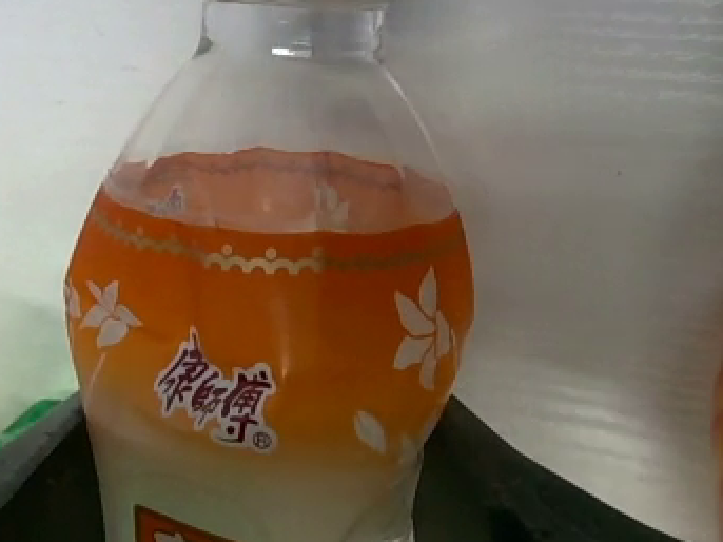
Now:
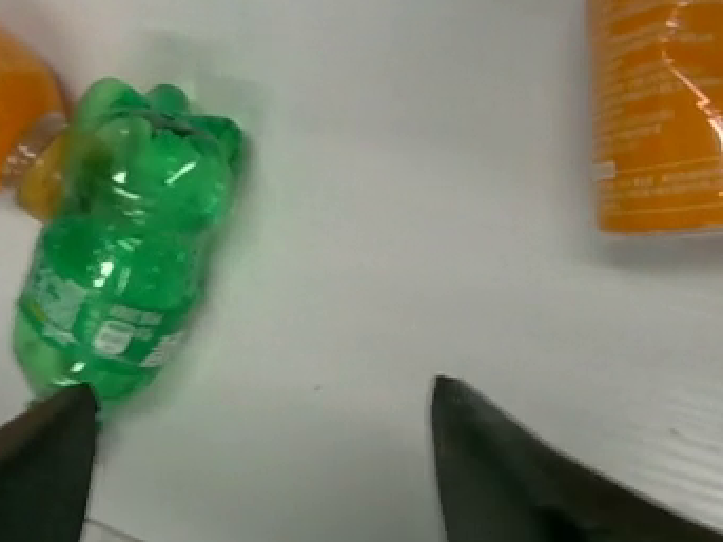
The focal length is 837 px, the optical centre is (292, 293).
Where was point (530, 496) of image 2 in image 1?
on the gripper
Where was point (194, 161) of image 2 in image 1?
out of view
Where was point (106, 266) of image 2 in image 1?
out of view
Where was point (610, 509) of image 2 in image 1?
on the gripper
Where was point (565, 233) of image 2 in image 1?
out of view
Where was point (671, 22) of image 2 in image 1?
out of view
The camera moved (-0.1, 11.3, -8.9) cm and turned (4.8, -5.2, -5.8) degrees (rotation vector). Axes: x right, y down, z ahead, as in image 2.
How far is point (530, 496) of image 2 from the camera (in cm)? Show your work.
Match in image 1: it moves with the camera, so can't triangulate
Depth by eye: about 9.1 cm
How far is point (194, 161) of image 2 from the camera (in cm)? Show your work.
Match in image 1: out of view, so can't triangulate
Depth by eye: about 27.1 cm
